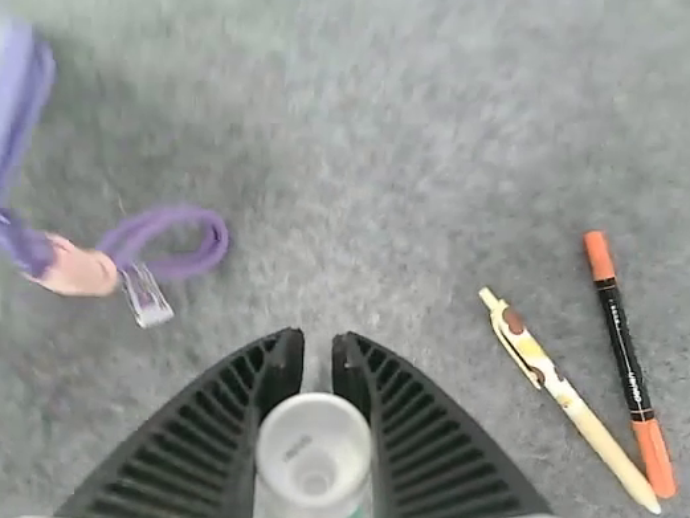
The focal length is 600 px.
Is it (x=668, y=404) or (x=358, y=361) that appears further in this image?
(x=668, y=404)

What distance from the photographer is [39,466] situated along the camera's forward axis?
0.947 ft

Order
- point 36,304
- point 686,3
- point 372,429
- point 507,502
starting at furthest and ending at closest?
point 686,3 > point 36,304 > point 372,429 > point 507,502

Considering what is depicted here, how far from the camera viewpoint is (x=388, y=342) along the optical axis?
30.8 cm

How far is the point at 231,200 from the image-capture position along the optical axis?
308 mm

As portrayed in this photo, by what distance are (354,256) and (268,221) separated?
0.157 ft

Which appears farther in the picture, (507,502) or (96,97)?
(96,97)

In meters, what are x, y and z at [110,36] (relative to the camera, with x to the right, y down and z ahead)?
(-0.120, -0.114, 0.309)

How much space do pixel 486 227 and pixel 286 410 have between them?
233 mm

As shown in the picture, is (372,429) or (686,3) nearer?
(372,429)

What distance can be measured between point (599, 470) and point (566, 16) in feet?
0.816

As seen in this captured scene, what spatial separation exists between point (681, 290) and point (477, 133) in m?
0.142

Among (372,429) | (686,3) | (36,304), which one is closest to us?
(372,429)

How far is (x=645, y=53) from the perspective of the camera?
0.336 meters

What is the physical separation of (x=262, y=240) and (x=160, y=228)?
0.167ft

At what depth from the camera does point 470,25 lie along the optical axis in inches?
12.90

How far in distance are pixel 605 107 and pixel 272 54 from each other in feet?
0.613

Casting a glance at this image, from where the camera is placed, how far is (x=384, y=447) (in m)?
0.097

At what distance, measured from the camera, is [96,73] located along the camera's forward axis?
307 mm

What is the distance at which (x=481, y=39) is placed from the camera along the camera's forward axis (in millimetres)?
328

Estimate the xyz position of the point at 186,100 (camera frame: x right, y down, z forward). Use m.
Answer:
(-0.082, -0.082, 0.310)

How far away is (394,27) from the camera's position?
0.324 m

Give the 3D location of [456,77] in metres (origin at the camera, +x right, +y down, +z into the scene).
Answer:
(0.061, -0.099, 0.324)
